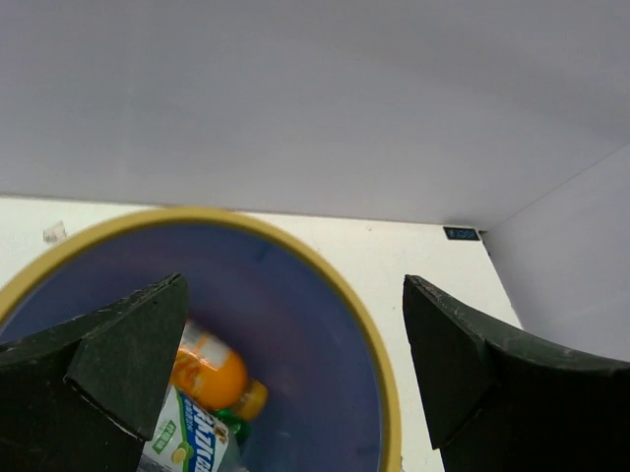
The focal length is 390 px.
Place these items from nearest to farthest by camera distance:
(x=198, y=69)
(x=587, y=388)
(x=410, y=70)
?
(x=587, y=388) → (x=198, y=69) → (x=410, y=70)

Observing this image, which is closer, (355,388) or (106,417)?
(106,417)

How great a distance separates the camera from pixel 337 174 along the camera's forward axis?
0.60 metres

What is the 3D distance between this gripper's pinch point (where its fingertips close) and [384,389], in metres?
0.16

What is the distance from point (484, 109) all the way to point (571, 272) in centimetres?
44.7

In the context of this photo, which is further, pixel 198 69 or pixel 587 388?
pixel 198 69

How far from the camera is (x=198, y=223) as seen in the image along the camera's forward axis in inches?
10.53

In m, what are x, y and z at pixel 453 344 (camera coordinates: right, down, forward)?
(0.037, 0.026, 0.097)

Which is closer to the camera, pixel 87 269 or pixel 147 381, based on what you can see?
pixel 147 381

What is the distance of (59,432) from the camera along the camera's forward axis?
7.4 centimetres

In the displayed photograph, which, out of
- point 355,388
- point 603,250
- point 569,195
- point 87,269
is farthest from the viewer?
point 569,195

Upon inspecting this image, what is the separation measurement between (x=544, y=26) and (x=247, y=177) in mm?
406

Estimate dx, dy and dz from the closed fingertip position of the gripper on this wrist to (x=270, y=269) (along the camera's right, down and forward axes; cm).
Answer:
(-2.4, 0.7, 15.6)

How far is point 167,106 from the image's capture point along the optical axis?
0.41m

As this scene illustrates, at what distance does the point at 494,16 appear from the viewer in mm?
412

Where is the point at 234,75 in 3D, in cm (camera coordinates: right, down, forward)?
(-7.6, -17.2, 40.1)

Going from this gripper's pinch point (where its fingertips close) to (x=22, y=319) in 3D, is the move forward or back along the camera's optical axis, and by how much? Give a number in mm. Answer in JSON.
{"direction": "forward", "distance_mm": 51}

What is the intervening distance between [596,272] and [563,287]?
0.221 ft

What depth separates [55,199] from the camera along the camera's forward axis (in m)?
0.50

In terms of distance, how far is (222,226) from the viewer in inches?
10.80

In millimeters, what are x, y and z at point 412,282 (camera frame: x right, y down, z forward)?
(37, 15, 136)

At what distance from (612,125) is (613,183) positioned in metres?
0.12

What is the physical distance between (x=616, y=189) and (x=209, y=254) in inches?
30.86

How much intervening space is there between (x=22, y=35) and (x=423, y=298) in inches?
15.30

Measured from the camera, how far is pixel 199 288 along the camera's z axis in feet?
1.10

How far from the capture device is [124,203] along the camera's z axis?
1.760ft

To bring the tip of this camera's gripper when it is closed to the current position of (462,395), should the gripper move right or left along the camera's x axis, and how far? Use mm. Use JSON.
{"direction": "right", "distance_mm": 42}
